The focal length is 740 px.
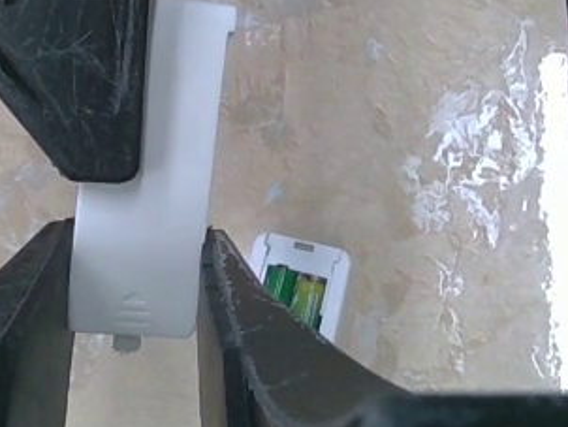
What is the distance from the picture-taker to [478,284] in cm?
27.1

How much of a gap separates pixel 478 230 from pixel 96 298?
0.18 m

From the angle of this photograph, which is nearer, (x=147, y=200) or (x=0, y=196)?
(x=147, y=200)

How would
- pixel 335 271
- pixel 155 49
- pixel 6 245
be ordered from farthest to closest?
pixel 6 245, pixel 335 271, pixel 155 49

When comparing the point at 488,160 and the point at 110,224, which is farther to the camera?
the point at 488,160

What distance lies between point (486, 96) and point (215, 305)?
8.16 inches

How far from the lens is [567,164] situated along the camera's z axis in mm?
275

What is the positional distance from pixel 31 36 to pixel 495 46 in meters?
0.22

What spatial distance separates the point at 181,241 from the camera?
132mm

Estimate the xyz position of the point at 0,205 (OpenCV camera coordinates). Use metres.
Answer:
(-0.123, -0.003, 0.307)

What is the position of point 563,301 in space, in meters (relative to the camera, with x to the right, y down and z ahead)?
(0.092, 0.029, 0.266)

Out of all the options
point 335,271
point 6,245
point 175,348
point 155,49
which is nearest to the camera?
point 155,49

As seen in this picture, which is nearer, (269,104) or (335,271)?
(335,271)

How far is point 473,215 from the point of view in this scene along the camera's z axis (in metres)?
0.28

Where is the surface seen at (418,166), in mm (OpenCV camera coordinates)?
(49, -18, 283)

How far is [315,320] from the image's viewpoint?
25.8cm

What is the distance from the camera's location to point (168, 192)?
0.13 m

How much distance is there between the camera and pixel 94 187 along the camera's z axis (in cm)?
12.7

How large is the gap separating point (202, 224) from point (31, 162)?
0.20 m

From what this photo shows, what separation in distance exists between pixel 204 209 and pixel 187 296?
0.02m

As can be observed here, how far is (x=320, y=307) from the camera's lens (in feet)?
0.85

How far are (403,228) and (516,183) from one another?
4.3cm

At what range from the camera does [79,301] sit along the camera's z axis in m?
0.13
